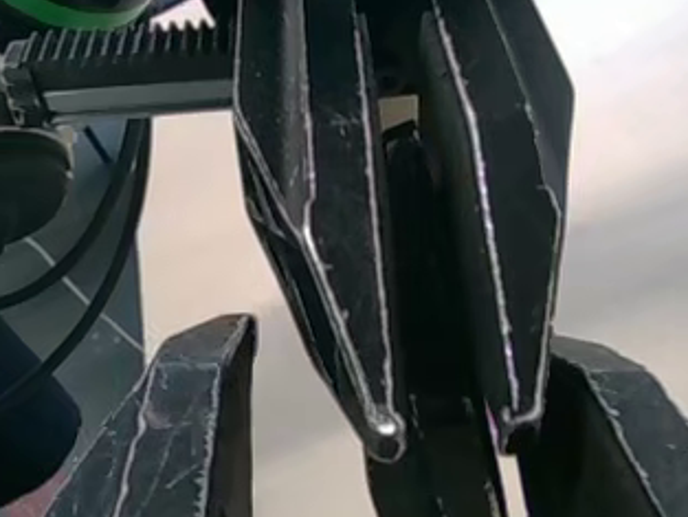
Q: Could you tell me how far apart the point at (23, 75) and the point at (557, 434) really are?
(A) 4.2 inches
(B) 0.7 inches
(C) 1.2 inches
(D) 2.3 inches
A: A
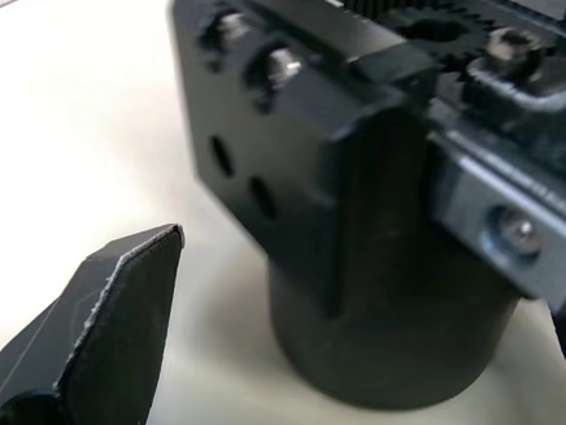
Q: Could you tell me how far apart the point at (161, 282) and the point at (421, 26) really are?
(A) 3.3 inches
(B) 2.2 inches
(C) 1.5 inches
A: B
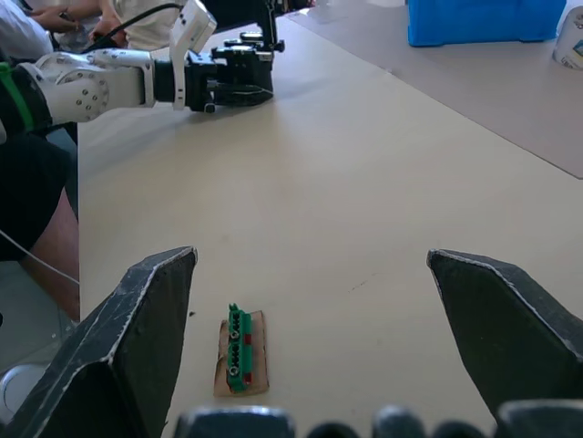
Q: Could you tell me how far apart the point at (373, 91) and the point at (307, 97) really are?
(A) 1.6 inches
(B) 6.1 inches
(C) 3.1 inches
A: C
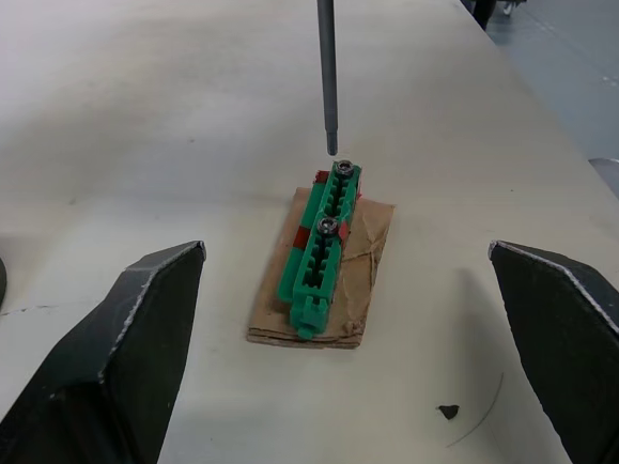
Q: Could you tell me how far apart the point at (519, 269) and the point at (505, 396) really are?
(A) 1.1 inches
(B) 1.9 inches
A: A
